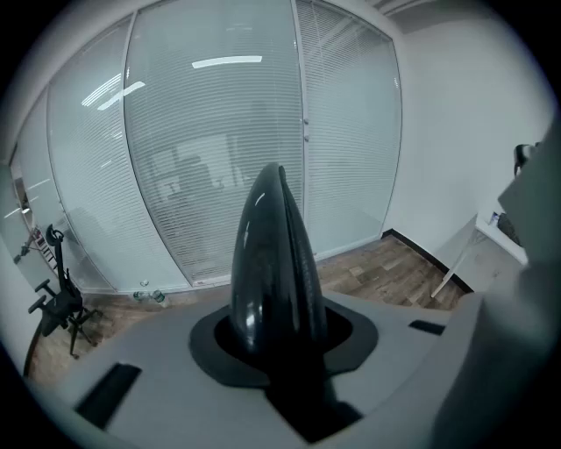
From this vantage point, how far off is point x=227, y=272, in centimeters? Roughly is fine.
116 centimeters
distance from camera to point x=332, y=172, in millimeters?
966 millimeters
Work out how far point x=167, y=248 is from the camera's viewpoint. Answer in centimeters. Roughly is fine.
87 centimeters
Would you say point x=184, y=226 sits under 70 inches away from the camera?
yes
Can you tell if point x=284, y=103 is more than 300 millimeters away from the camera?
yes
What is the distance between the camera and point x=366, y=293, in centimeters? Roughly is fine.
97 centimeters
